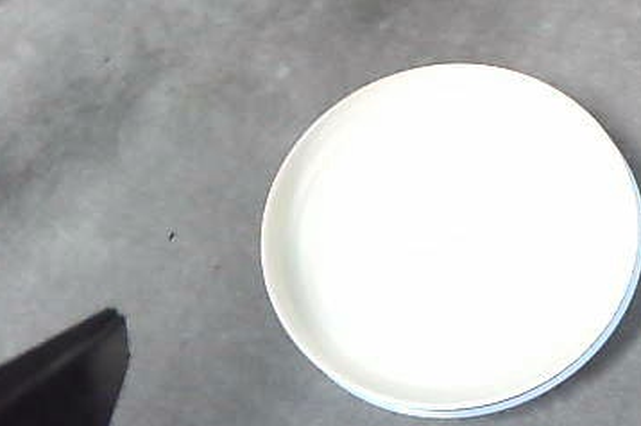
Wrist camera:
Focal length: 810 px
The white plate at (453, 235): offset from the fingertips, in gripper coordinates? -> right: 1.7 centimeters, down: 14.2 centimeters, forward: 29.8 centimeters
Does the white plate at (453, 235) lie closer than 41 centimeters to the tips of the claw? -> yes
